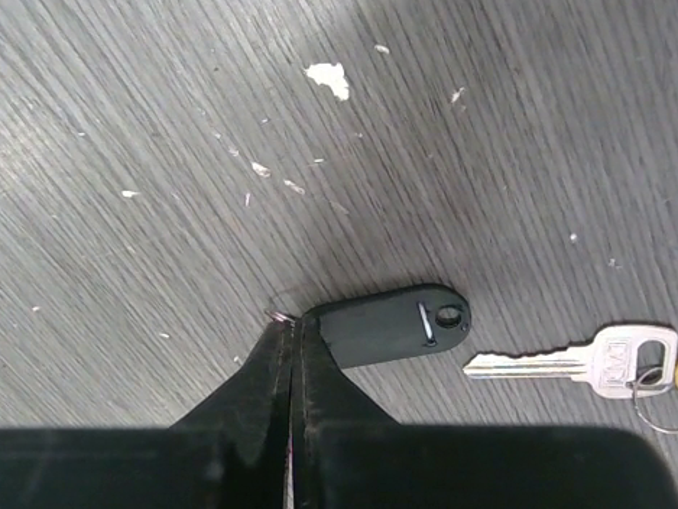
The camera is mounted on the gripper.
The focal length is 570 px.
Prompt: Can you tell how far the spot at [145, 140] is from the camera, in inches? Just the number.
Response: 5.5

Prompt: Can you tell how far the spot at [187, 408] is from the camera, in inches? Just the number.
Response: 7.6

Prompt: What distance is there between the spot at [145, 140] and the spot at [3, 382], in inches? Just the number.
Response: 4.9

